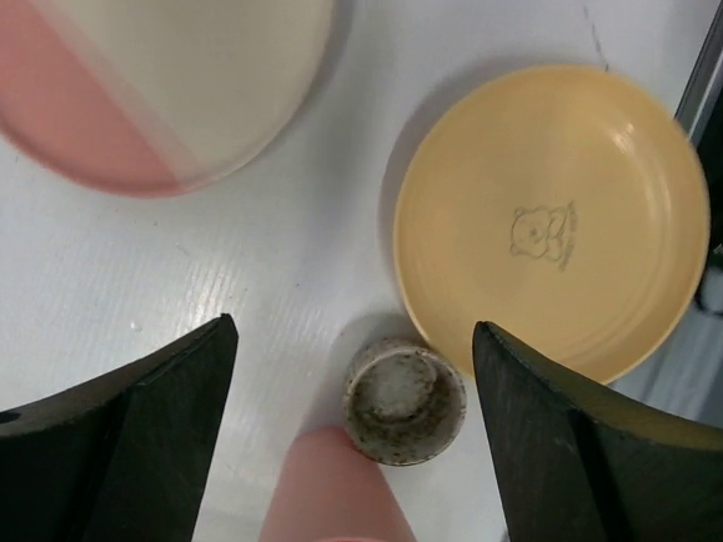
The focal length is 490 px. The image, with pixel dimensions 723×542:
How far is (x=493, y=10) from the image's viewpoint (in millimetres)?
293

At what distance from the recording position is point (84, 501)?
0.245ft

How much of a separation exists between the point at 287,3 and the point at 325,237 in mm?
137

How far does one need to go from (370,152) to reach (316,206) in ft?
0.151

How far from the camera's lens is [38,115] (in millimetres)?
274

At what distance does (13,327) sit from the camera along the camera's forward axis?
0.289 m

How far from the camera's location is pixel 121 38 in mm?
274

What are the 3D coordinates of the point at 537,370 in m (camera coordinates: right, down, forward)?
(0.037, 0.021, 0.101)

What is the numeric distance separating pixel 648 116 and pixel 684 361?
17.2cm

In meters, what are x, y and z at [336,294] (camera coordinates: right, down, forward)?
(-0.015, 0.014, 0.306)

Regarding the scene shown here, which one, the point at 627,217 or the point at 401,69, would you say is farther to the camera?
the point at 627,217

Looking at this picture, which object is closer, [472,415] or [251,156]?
[251,156]

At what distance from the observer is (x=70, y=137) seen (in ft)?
0.911

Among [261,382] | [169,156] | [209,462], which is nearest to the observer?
[209,462]

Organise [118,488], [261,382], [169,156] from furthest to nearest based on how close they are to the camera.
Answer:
[261,382] → [169,156] → [118,488]

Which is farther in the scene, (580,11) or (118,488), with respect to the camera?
(580,11)

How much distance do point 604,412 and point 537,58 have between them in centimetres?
28.0

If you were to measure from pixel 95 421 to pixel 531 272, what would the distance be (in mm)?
281

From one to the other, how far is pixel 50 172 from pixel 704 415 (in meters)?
0.458

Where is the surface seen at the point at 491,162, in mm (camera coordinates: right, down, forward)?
(80, -67, 300)

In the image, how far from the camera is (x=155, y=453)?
9.8 centimetres

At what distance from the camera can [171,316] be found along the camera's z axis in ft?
0.976

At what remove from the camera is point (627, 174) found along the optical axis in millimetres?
308
